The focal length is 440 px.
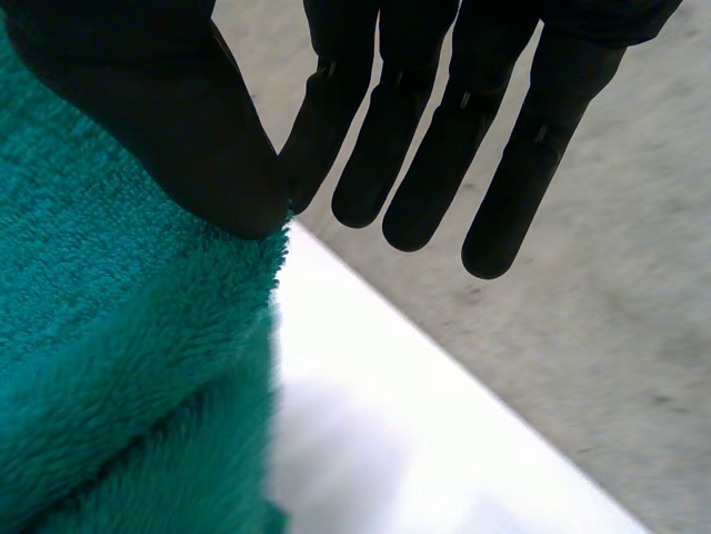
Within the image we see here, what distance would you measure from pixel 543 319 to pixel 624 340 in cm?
8.3

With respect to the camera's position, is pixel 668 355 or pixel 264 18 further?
pixel 264 18

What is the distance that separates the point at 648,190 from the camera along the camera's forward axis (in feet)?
1.462

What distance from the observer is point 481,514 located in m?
0.281

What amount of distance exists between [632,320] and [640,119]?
0.208 meters

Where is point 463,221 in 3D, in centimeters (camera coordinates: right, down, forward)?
(14.0, -5.1, 54.5)

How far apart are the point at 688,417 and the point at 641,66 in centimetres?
35.7

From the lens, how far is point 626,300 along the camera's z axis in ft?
1.516

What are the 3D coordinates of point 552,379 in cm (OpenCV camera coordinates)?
(23.0, 13.3, 49.8)

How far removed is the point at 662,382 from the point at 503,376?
0.159 meters

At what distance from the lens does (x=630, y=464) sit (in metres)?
0.464

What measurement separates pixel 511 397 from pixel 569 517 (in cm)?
18.1

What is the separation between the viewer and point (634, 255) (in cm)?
45.6

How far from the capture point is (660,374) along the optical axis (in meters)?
0.450

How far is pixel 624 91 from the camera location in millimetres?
440

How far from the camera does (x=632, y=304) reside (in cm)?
45.9

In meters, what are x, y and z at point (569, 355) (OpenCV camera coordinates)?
(0.245, 0.104, 0.490)

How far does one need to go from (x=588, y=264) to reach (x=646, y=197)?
8.7 cm

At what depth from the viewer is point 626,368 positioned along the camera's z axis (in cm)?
46.4
